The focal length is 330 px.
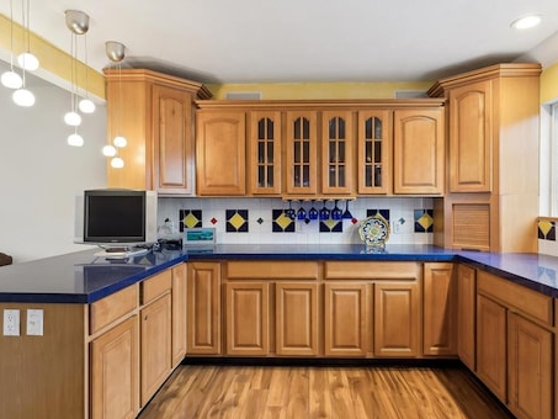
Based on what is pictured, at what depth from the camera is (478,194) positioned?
2622 mm

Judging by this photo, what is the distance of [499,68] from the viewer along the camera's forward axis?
8.04 ft

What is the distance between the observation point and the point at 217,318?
2.67 metres

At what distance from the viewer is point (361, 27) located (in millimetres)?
2125

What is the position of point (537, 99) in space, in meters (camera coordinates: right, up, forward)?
(2.03, 0.86, 2.46)

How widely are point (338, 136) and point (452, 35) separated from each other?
110cm

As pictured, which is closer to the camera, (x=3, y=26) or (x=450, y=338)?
(x=3, y=26)

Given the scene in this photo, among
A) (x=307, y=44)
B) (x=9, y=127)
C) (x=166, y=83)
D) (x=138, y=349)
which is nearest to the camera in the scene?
(x=138, y=349)

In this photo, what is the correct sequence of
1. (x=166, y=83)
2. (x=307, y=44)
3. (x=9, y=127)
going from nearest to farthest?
(x=307, y=44) → (x=166, y=83) → (x=9, y=127)

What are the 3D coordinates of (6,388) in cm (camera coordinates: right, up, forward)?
(-115, -76, 148)

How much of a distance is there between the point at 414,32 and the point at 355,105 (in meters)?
0.77

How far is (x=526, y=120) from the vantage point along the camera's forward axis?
2462 millimetres

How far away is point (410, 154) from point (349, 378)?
187cm

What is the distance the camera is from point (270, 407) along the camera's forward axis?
6.85ft

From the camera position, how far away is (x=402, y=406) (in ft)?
6.67

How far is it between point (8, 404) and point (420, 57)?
127 inches

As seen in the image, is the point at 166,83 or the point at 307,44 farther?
the point at 166,83

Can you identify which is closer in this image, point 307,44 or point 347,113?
point 307,44

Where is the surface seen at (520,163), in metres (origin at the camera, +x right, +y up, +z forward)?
(1.89, 0.36, 2.46)

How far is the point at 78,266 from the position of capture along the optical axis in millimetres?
2004

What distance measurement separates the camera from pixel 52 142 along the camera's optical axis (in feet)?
10.8

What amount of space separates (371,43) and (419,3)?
1.67ft

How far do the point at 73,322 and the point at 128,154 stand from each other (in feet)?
5.37
